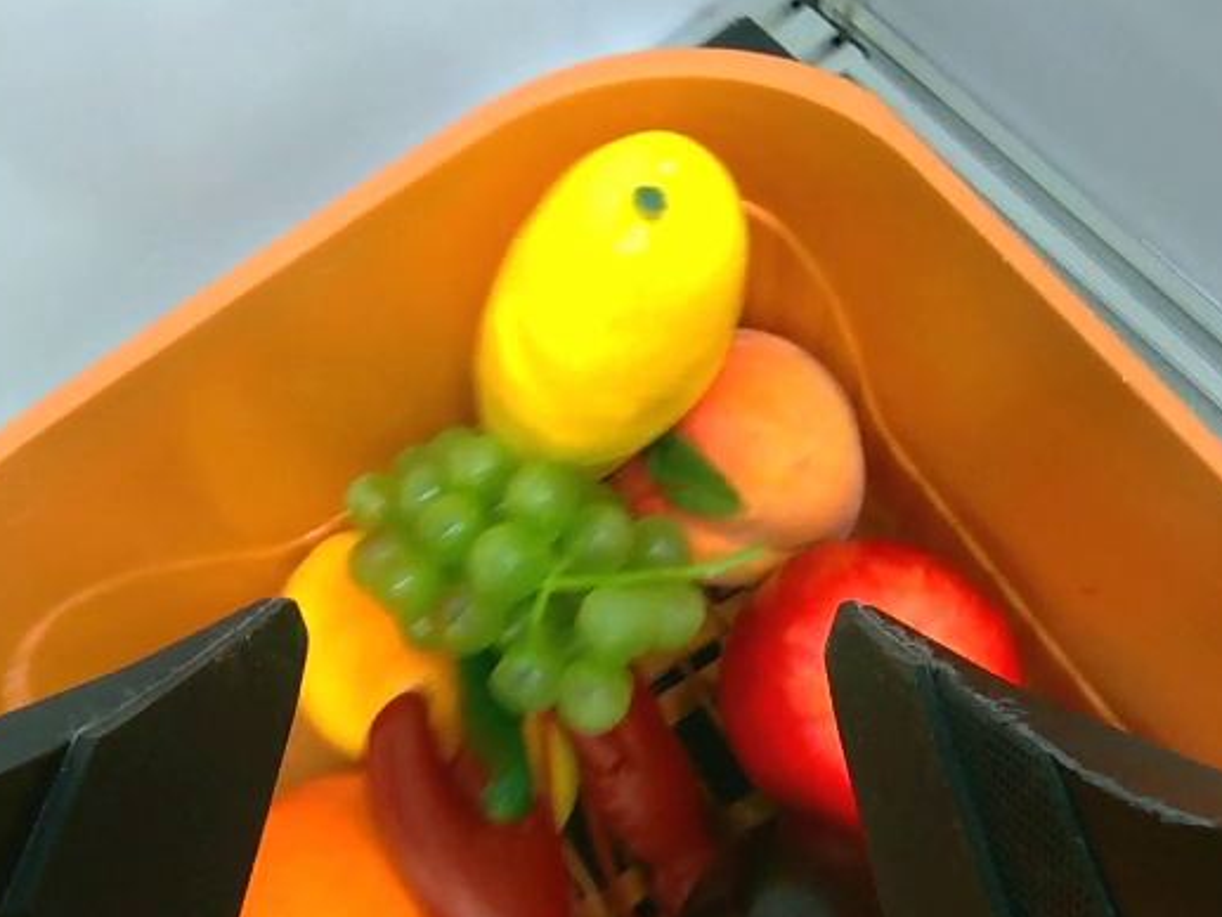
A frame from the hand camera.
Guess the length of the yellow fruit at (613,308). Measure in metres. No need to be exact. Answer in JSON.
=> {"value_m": 0.08}
